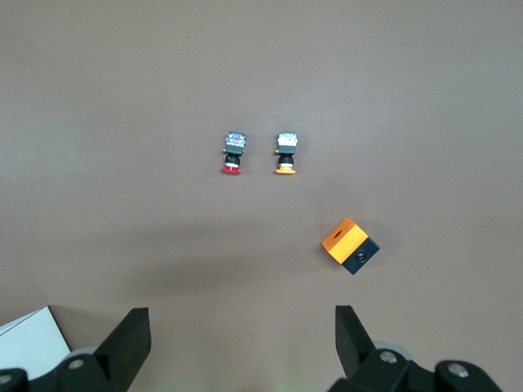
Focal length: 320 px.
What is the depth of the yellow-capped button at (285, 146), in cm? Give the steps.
Actual span ≈ 8.0 cm
Endpoints: (284, 174), (287, 132)
Apparent span = sqrt((287 - 284)^2 + (174 - 132)^2) = 42 px
Distance from the camera = focal length * actual span / apparent span = 320 * 8.0 / 42 = 61.0 cm
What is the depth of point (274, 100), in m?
0.616
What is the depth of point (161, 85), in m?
0.614
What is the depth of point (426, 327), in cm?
66.4
